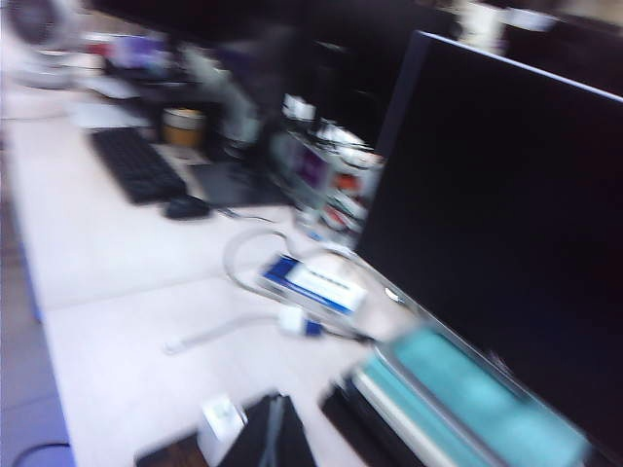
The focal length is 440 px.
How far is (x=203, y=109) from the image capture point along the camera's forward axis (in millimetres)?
1337

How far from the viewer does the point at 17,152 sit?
109.2 cm

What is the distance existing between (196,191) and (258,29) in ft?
1.42

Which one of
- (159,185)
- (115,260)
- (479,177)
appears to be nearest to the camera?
(479,177)

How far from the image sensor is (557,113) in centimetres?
42.6

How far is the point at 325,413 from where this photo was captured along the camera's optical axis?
632 mm

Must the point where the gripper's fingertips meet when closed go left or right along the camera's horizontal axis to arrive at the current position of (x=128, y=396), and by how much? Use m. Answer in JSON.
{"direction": "left", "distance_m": 0.243}

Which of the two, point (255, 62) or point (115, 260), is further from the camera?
point (255, 62)

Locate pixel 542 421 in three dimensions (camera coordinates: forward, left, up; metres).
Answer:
(0.571, -0.289, -0.244)

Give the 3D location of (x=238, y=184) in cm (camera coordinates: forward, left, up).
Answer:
(117.0, 20.7, 12.6)

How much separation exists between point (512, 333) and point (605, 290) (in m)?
0.12

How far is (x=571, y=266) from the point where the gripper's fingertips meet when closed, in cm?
43.9

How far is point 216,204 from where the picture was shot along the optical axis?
3.486ft

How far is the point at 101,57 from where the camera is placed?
1489mm

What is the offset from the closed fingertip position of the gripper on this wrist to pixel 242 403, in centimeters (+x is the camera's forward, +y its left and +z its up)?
(52.8, 9.5, -20.3)

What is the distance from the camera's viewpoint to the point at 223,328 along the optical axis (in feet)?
2.41

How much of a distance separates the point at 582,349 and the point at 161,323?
587 millimetres

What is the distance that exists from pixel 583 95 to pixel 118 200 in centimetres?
91.4

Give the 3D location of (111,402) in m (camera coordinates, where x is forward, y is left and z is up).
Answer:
(0.584, 0.270, -0.223)

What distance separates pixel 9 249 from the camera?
73.11 inches

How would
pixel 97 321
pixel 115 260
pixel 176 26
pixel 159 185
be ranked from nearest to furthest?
1. pixel 97 321
2. pixel 115 260
3. pixel 159 185
4. pixel 176 26

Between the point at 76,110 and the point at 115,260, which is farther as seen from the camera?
the point at 76,110

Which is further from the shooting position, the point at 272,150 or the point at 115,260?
the point at 272,150

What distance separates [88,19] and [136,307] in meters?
1.26

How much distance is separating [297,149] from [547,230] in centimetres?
75.0

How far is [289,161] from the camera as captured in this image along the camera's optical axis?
1149 mm

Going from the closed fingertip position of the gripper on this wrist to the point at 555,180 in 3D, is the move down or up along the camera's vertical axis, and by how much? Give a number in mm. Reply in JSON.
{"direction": "up", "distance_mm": 88}
